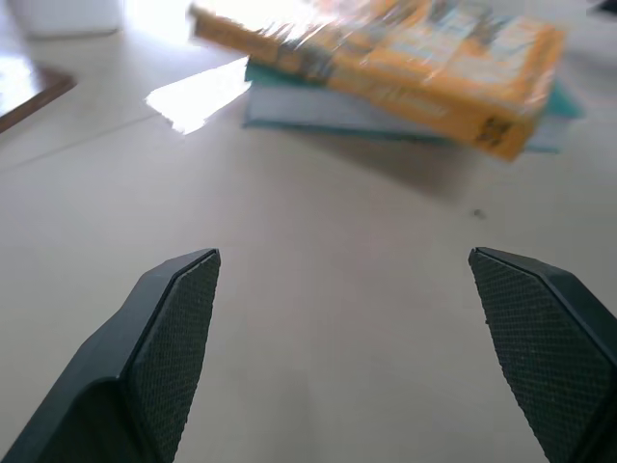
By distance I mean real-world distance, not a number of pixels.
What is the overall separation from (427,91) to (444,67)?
2.7 cm

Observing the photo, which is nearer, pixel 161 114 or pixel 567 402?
pixel 567 402

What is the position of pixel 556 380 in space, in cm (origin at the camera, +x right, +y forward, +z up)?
(4.5, 6.8, -2.7)

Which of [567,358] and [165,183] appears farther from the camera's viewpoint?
[165,183]

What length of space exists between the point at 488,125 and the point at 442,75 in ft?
0.127

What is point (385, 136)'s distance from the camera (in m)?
0.243

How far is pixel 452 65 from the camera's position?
0.219 m

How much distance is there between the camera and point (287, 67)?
0.787 feet

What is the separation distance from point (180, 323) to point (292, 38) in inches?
8.32

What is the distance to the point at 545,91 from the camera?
0.207m

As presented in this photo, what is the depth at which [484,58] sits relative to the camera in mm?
229

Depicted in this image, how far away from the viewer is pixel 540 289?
0.240 ft

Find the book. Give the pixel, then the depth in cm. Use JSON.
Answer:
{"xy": [406, 59], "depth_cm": 22.0}

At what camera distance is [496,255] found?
0.304 ft

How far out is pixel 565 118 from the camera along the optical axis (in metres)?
0.262

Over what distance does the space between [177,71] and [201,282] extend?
9.04 inches

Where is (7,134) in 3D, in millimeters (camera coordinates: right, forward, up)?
(-164, 204, 54)

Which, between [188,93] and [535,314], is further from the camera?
[188,93]
